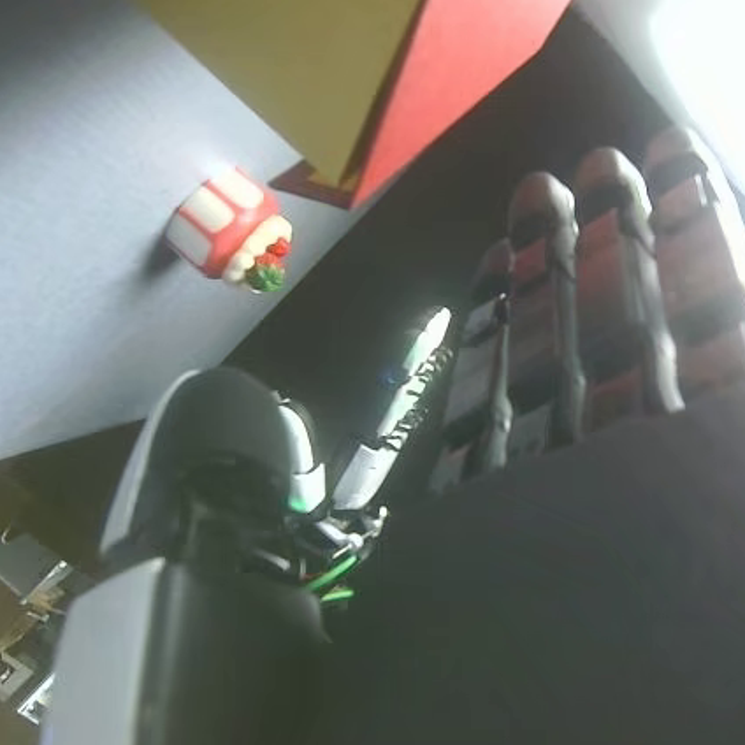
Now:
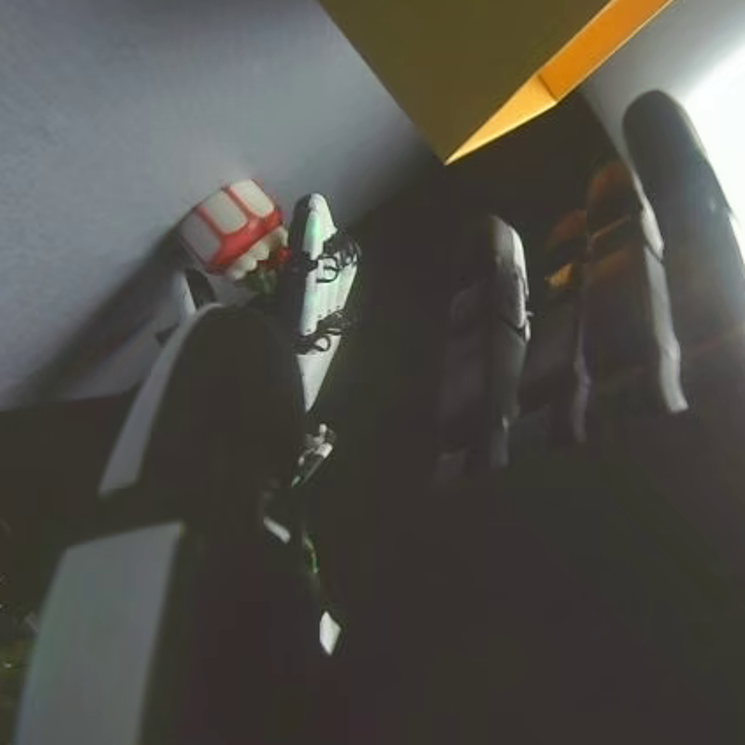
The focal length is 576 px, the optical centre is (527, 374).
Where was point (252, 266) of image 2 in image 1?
[249, 263]
